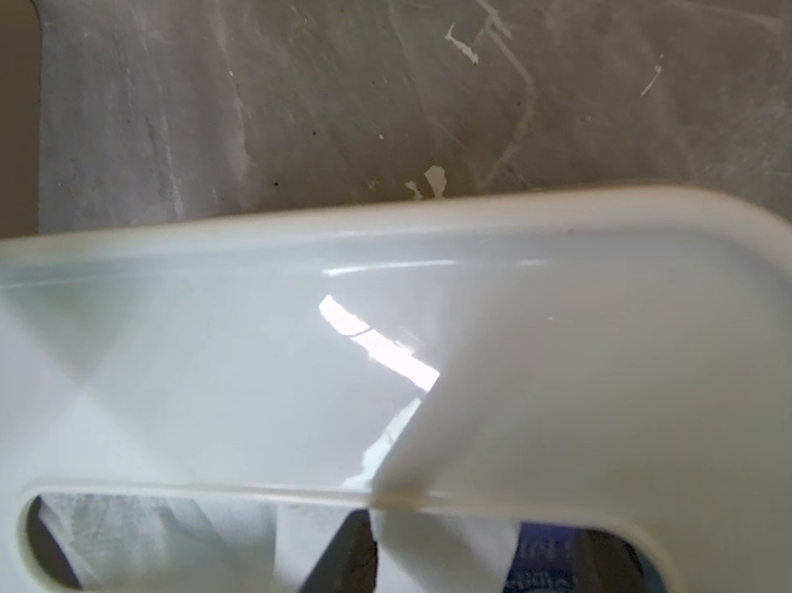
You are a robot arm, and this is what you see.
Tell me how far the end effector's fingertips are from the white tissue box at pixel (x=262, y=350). roughly 50 mm
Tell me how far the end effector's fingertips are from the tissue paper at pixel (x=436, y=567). roughly 18 mm
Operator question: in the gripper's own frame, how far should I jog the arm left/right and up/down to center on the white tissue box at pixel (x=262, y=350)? 40 mm to the left, 21 mm up
